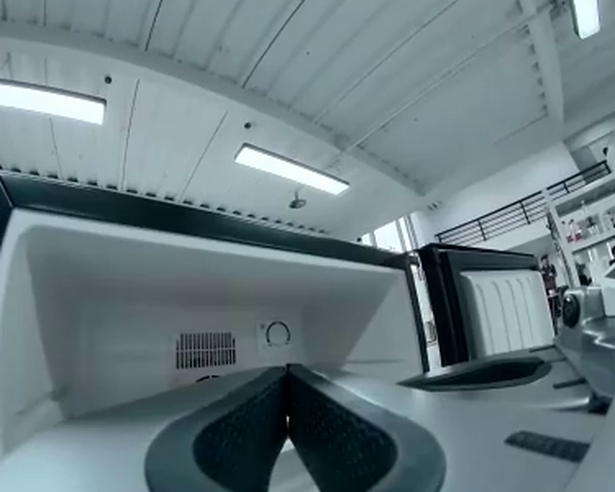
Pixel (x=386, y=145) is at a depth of 247.8 centimetres.
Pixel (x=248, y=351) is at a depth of 34.5 centimetres.
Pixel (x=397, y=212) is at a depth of 409.3 centimetres.
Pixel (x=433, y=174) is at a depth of 307.7 centimetres.
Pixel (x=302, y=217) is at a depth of 389.1 centimetres.
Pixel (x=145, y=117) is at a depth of 165.7 centimetres.
